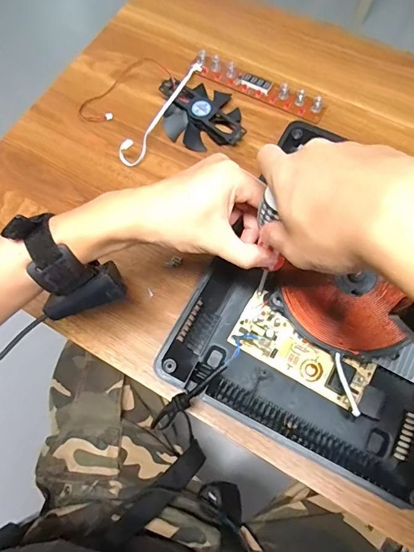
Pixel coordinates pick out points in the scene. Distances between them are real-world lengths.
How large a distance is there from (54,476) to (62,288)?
1.210ft

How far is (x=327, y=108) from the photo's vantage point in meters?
0.570

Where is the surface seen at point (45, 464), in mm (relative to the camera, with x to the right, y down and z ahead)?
(-238, 278, 598)

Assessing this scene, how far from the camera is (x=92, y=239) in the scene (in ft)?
1.014

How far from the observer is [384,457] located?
1.287 feet

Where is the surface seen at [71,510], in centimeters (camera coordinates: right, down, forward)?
(-17.4, 30.1, 52.1)

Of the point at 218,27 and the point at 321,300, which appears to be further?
the point at 218,27

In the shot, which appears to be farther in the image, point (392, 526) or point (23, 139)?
point (23, 139)

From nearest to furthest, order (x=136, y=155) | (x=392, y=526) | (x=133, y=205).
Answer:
(x=133, y=205)
(x=392, y=526)
(x=136, y=155)

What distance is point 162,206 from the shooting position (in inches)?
12.51

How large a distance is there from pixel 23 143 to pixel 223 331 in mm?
377

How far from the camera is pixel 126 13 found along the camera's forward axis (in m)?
0.626

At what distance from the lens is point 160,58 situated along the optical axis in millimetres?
612

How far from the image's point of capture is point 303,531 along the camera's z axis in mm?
542

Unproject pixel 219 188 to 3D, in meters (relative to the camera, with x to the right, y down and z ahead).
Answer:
(0.009, -0.069, 0.318)

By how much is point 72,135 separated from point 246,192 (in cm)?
34.5

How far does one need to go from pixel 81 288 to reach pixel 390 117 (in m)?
0.472

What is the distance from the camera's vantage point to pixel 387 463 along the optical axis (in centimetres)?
38.9

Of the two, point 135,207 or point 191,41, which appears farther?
point 191,41

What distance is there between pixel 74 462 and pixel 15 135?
45.7 cm

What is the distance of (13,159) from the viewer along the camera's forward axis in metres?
0.547

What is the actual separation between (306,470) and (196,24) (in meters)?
0.644

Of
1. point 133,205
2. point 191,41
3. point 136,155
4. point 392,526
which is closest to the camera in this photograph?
point 133,205
